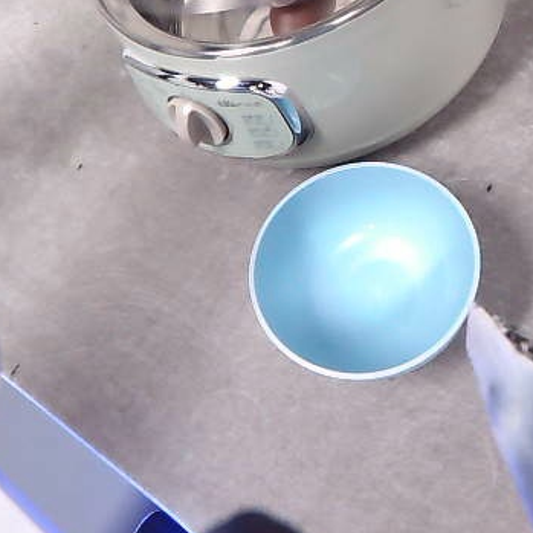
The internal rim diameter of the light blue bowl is 11.1 cm.
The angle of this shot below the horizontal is 61°.
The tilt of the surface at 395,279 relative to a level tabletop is 6°.
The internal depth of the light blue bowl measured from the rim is 4.5 cm.
